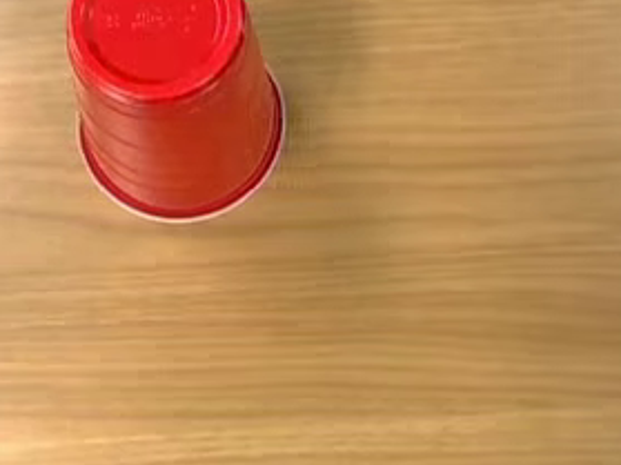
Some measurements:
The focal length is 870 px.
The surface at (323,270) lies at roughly 0.396 metres from the camera.
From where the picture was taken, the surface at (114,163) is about 0.357 metres away.
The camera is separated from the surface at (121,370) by 0.381 metres.
